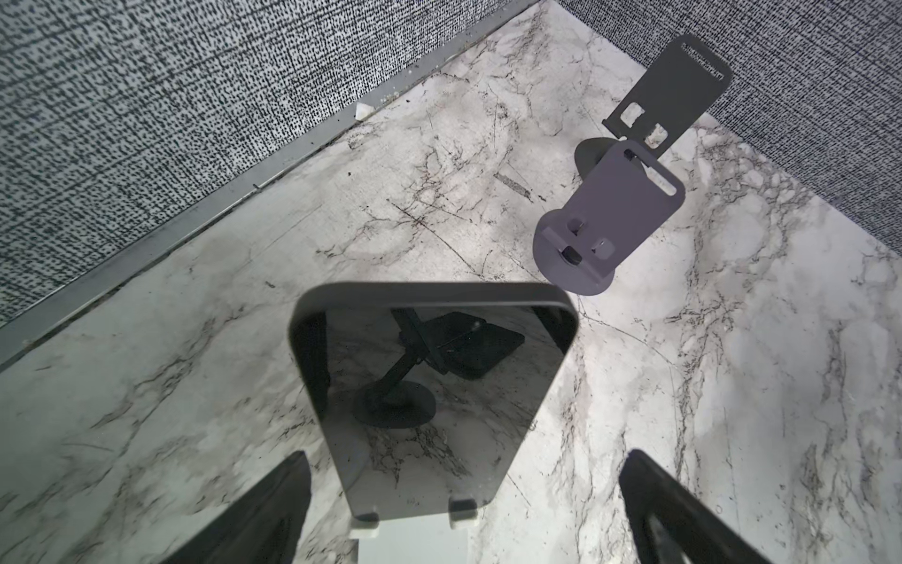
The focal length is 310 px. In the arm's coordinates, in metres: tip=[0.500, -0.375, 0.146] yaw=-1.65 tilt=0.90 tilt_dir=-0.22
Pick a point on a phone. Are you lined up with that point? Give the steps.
Phone: pixel (434, 390)
Where the gripper would land if lowered vertically: (447, 464)
Error right in the image ≈ -0.010 m
Error up in the image ≈ 0.020 m
Image right, in the arm's axes = (cos(yaw), sin(yaw)) = (cos(-1.65), sin(-1.65)) = (-0.079, -0.997)
Image up, in the arm's axes = (-sin(yaw), cos(yaw)) = (0.997, -0.079)
Move = error right * image right + error up * image up = -0.010 * (-0.079, -0.997) + 0.020 * (0.997, -0.079) = (0.021, 0.008) m
Goal = tip + move = (0.500, -0.375) + (0.021, 0.008) = (0.521, -0.367) m
Length of the move = sqrt(0.021^2 + 0.008^2) = 0.022 m
Lined up (within 0.02 m)? 0.022 >= 0.02, so no
